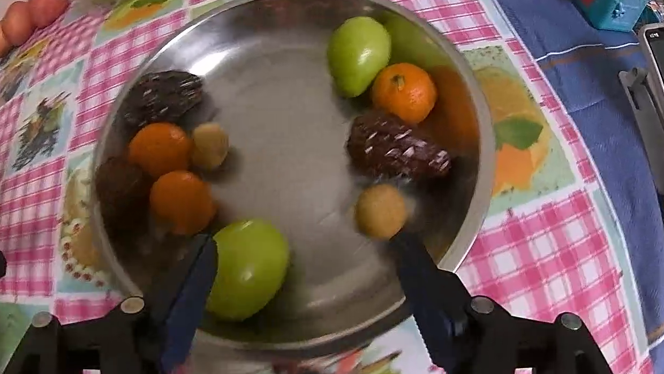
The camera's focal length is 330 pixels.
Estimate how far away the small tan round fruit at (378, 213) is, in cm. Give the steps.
True size: about 2.7 cm
Edges: (360, 230), (401, 192)
Size in pixels = sqrt((401 - 360)^2 + (230 - 192)^2) = 56 px
Depth = focal length * true size / size in pixels = 330 * 2.7 / 56 = 15.9 cm
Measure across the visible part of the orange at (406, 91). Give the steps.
True size: about 3.6 cm
Edges: (376, 77), (434, 105)
Size in pixels = sqrt((434 - 376)^2 + (105 - 77)^2) = 64 px
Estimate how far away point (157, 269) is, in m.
0.162
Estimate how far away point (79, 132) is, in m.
0.245
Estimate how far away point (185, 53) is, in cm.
22.6
